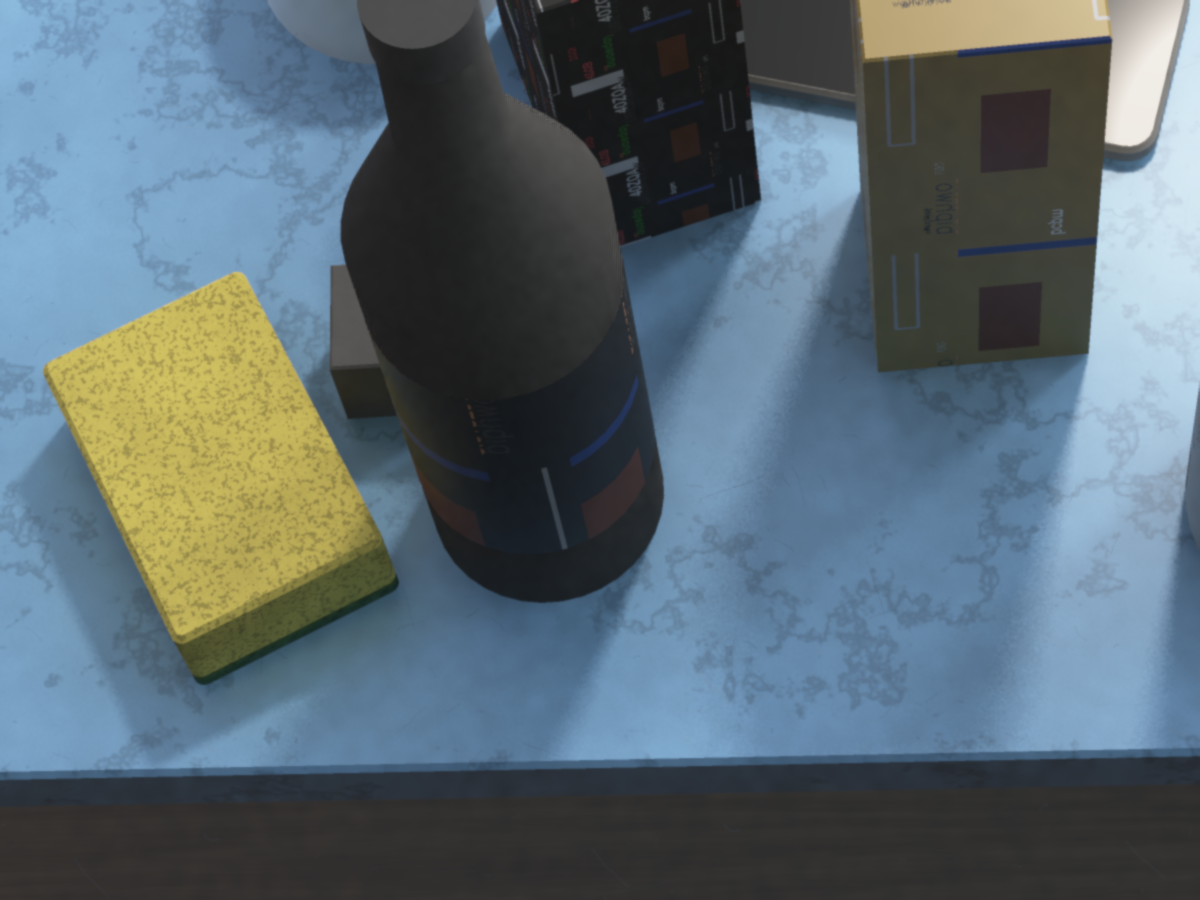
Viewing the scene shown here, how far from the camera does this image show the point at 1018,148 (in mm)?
1004

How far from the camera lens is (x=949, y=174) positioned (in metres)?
1.015

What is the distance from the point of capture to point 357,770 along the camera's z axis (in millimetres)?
1093

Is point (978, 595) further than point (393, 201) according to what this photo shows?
Yes

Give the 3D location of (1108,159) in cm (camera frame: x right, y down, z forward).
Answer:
(17.1, -9.7, 115.8)

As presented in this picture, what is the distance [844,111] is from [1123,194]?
0.325 feet

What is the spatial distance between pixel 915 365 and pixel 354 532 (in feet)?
0.634

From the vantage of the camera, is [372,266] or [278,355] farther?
[278,355]

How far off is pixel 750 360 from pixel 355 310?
13.1cm

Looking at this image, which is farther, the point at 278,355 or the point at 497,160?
the point at 278,355

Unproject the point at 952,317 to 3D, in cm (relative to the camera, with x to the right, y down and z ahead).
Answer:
(11.2, -4.2, 109.9)

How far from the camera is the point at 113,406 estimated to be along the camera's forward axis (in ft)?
3.642

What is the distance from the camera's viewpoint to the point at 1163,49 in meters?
1.164

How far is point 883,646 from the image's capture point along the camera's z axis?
1.092m

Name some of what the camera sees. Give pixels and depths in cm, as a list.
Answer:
- box (980, 175): 101.7 cm
- bottle (500, 315): 93.6 cm

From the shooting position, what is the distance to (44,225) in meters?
1.186

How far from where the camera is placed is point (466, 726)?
3.589 feet

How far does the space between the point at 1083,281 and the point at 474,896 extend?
31.95 inches
